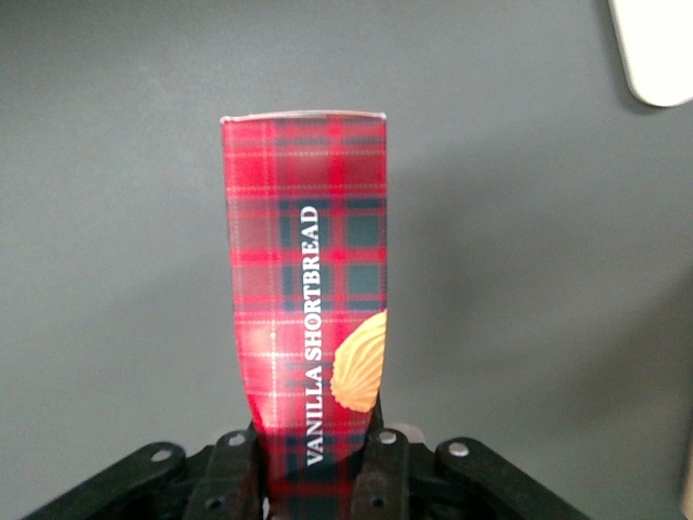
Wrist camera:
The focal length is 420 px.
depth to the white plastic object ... 377 mm
